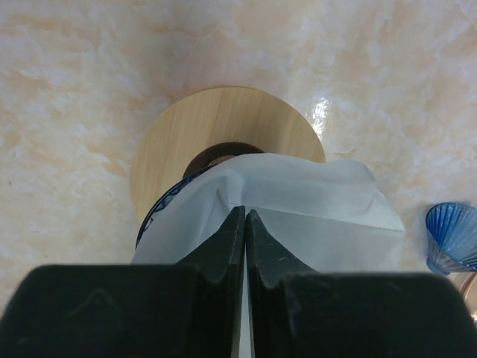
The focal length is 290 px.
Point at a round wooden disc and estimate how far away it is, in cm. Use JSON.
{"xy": [220, 115], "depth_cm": 15.8}
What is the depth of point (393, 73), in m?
0.301
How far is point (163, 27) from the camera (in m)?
0.262
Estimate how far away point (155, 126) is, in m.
0.157
